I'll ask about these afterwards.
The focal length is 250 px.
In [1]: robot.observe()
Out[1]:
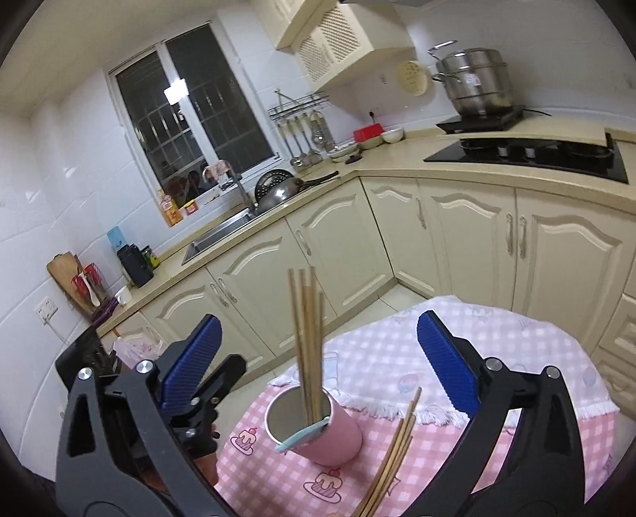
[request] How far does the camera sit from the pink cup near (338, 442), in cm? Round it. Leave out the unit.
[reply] 20
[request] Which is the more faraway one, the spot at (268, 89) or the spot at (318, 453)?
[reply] spot at (268, 89)
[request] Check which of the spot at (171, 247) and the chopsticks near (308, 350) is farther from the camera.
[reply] spot at (171, 247)
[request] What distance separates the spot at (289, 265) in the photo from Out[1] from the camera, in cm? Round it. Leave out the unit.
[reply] 119
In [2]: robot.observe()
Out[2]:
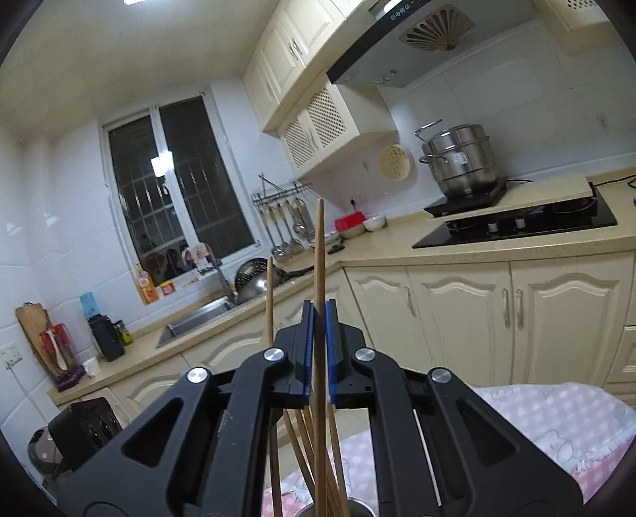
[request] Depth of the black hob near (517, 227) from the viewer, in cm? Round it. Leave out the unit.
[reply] 56
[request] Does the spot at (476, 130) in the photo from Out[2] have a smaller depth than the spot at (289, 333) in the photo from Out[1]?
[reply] Yes
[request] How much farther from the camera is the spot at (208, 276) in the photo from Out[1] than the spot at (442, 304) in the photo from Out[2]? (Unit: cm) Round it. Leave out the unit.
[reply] 25
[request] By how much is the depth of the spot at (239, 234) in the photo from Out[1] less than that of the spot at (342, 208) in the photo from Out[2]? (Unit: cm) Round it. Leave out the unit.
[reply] 90
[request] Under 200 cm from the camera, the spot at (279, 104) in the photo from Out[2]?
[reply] Yes
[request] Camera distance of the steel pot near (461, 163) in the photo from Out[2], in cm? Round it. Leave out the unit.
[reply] 73
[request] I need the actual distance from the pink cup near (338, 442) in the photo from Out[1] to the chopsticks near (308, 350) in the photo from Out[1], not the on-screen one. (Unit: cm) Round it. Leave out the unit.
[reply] 12
